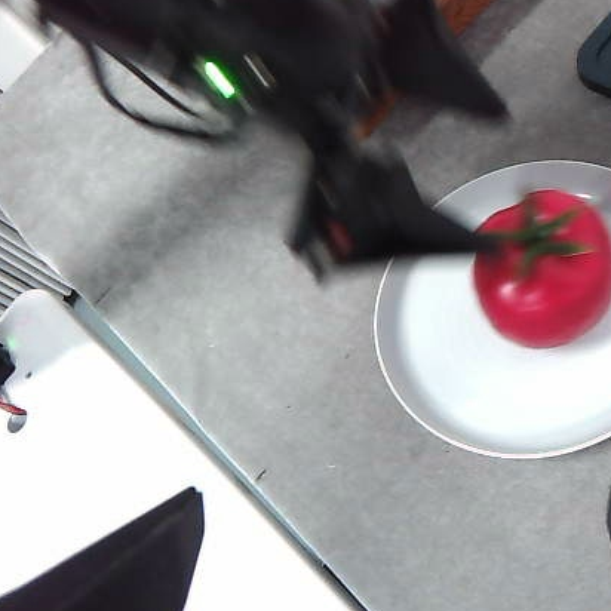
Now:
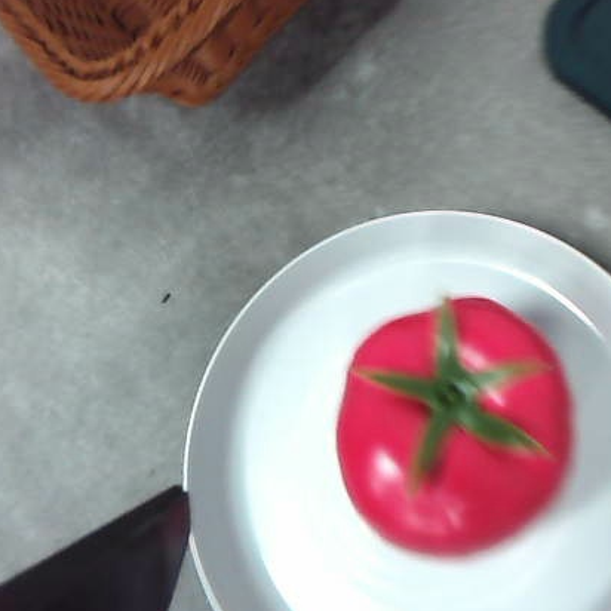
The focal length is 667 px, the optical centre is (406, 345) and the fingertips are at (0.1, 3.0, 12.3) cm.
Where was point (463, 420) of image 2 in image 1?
[545, 247]
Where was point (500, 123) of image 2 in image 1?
[555, 118]
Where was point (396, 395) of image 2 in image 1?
[506, 243]
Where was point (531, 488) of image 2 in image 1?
[591, 284]
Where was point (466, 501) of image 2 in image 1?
[553, 292]
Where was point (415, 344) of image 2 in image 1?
[513, 216]
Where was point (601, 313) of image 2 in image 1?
out of view
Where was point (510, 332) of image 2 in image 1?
[569, 200]
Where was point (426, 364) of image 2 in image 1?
[520, 223]
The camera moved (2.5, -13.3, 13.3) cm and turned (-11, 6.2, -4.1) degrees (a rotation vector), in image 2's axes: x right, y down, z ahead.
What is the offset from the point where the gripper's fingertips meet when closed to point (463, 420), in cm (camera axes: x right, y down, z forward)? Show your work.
Same point in image 1: (545, 247)
Lens distortion: small
Corrected for the turn = (545, 247) rotated by (11, -6.2, 4.1) degrees = (487, 122)
Shift in y = 122 − 420 = -298 px
Pixels from centre = 122 − 345 = -223 px
Depth = (focal length × move down − pixels from centre × move ahead) ÷ shift = (667 × (-13.3) − (-223) × 13.3) ÷ (-298) = (-8871.1 − (-2965.9)) ÷ (-298) = -5905.2 ÷ (-298) = 19.8 cm
Right of the camera = (x − centre x) × depth ÷ focal length = (463 − 406) × 19.8 ÷ 667 = 1.7 cm
Down from the camera = (y − centre y) × depth ÷ focal length = (420 − 345) × 19.8 ÷ 667 = 2.2 cm
Offset = (right, down, depth) − fingertips = (1.7, 2.2, 19.8) − (0.1, 3.0, 12.3) = (1.6, -0.8, 7.5) cm
Would the fingertips close on that exact spot? no
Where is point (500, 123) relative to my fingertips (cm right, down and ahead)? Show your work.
Same point in image 1: (555, 118)
Lens distortion: small
Corrected for the turn = (555, 118) rotated by (11, -6.2, 4.1) degrees = (512, -20)
Shift in y = -20 − 123 = -143 px
Pixels from centre = -20 − 345 = -365 px
Depth = (focal length × move down − pixels from centre × move ahead) ÷ shift = (667 × (-13.3) − (-365) × 13.3) ÷ (-143) = (-8871.1 − (-4854.5)) ÷ (-143) = -4016.6 ÷ (-143) = 28.1 cm
Right of the camera = (x − centre x) × depth ÷ focal length = (500 − 406) × 28.1 ÷ 667 = 4.0 cm
Down from the camera = (y − centre y) × depth ÷ focal length = (123 − 345) × 28.1 ÷ 667 = -9.4 cm
Offset = (right, down, depth) − fingertips = (4.0, -9.4, 28.1) − (0.1, 3.0, 12.3) = (3.9, -12.4, 15.8) cm
Would the fingertips close on that exact spot? no
